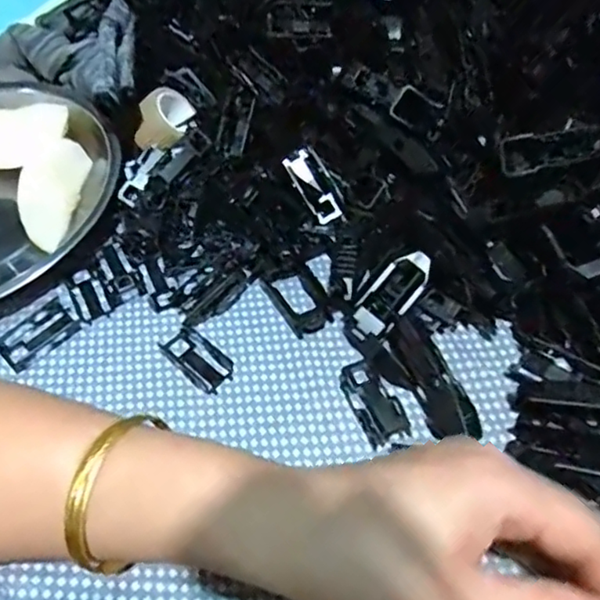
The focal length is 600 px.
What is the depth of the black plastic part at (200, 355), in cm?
30.1
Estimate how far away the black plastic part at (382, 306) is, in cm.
28.8
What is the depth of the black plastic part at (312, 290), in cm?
31.7
